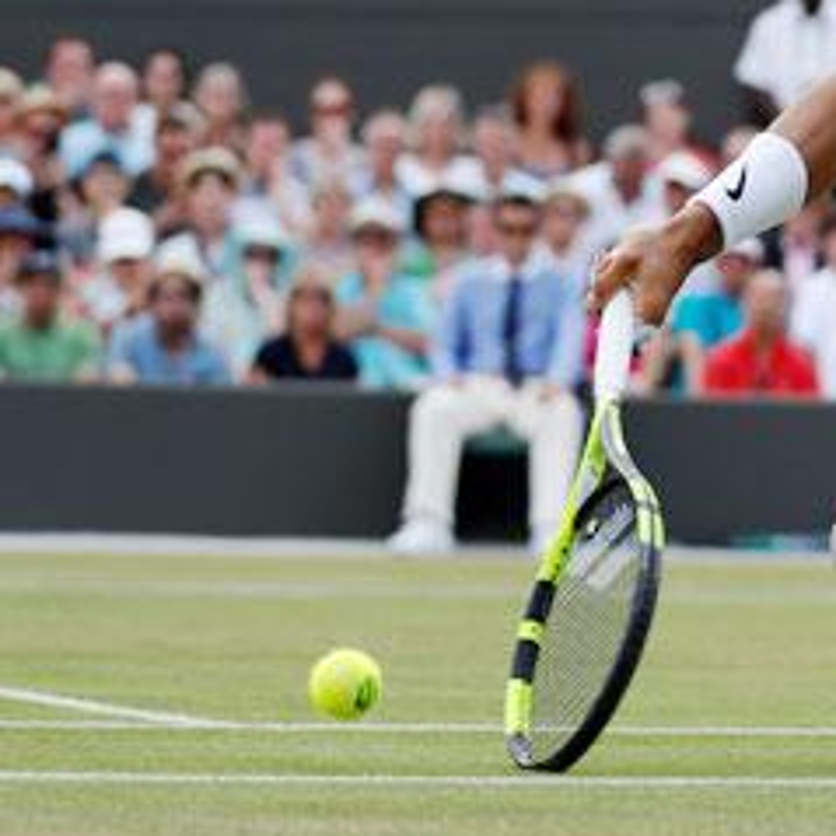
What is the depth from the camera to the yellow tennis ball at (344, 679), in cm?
980.5
